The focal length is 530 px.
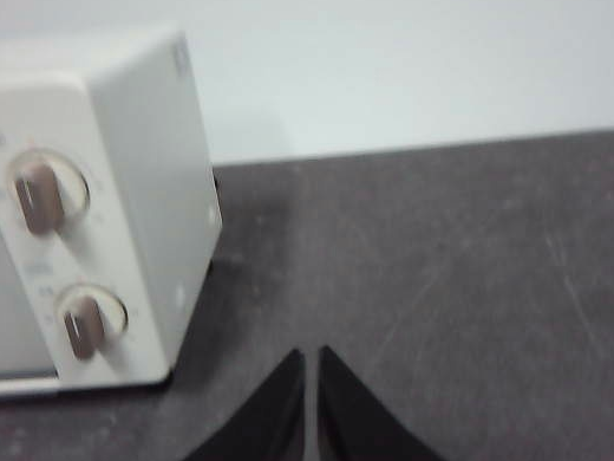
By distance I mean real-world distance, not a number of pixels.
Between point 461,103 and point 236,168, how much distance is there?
309 mm

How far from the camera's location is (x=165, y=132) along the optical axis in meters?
0.336

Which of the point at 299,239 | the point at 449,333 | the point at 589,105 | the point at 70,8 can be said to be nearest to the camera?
the point at 449,333

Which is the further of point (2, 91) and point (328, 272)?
point (328, 272)

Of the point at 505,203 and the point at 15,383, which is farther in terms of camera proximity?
the point at 505,203

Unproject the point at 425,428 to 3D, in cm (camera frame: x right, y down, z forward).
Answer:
(6.7, 11.2, 30.0)

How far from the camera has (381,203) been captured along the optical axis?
577mm

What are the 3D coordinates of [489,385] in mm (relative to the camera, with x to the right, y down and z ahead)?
(111, 95, 325)

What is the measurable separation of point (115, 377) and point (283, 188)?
1.207ft

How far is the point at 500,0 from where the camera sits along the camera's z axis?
647 millimetres

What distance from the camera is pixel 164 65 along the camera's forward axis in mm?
347

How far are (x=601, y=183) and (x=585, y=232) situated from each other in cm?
12.3

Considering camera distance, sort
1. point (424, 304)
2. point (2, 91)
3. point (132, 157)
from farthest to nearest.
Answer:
point (424, 304)
point (132, 157)
point (2, 91)

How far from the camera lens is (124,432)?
31.5 centimetres

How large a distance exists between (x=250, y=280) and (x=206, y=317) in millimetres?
59

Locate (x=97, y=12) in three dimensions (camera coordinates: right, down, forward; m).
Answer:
(-0.252, -0.262, 0.647)

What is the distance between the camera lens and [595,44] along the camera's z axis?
671 millimetres

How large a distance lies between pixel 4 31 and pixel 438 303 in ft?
1.998

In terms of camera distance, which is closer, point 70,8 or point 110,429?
point 110,429

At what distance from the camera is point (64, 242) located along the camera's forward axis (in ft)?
0.878

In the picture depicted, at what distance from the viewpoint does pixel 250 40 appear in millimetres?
663

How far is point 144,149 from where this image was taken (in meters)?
0.297
